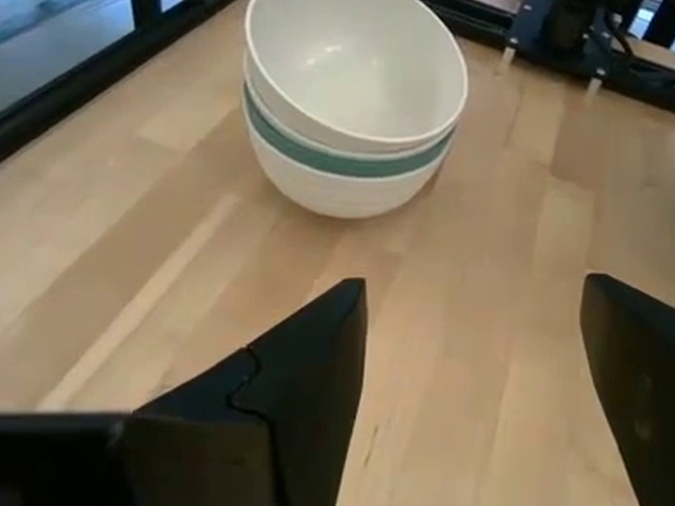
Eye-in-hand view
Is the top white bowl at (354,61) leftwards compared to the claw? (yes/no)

yes

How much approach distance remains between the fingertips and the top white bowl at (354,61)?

338 mm

